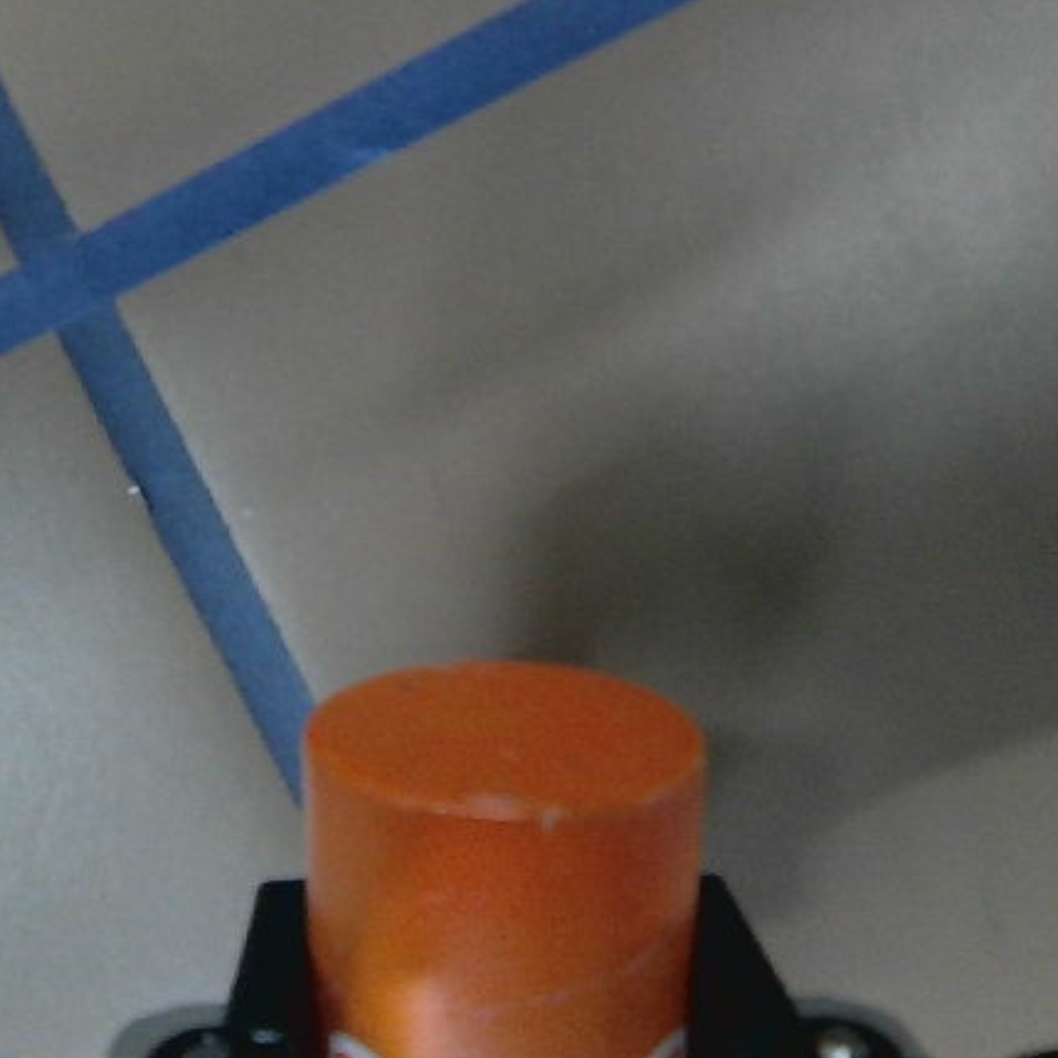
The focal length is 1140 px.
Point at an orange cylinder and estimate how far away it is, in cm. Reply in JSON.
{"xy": [509, 810], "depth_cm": 11.7}
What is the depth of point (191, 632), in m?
0.178
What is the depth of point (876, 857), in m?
0.177
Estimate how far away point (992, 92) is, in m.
0.156
